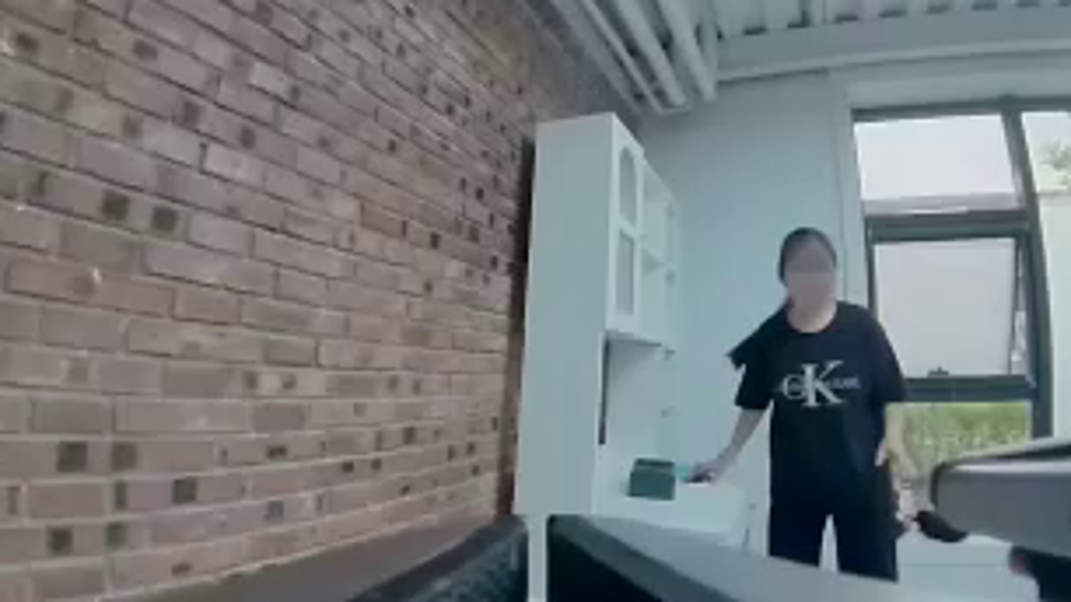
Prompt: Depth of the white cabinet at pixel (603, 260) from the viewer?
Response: ~1.453 m

